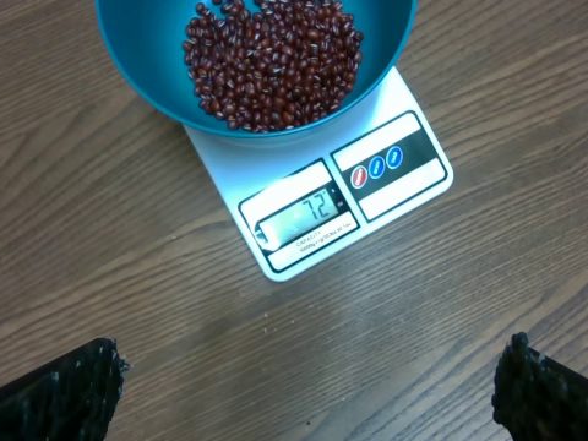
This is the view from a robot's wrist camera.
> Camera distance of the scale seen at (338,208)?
27.6 cm or so.
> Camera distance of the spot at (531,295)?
27.8 cm or so.
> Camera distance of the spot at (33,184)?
30.6 cm or so.
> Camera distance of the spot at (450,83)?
30.0 cm or so.
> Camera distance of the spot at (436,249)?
28.6 cm or so.
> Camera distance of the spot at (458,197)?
28.9 cm or so.
